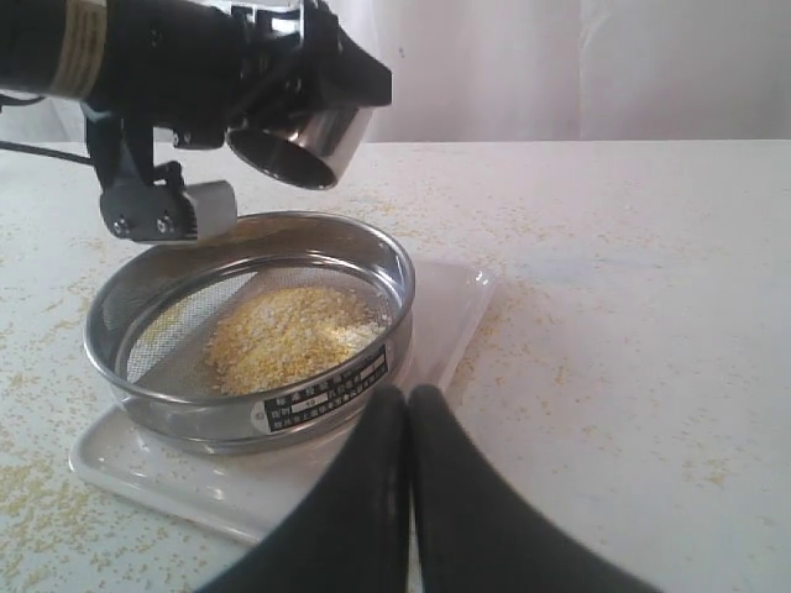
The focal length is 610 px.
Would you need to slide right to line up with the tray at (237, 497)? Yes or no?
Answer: no
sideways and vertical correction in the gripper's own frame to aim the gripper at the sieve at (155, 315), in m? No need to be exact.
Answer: It's 0.17 meters left and 0.11 meters down.
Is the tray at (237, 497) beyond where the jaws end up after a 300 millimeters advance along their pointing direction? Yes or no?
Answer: no
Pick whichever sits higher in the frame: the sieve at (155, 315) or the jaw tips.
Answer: The sieve at (155, 315) is higher in the frame.
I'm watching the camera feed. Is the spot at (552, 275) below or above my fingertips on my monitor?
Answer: The spot at (552, 275) appears above the fingertips in the camera image.
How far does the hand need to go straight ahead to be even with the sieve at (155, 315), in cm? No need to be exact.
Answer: The sieve at (155, 315): 30 centimeters.
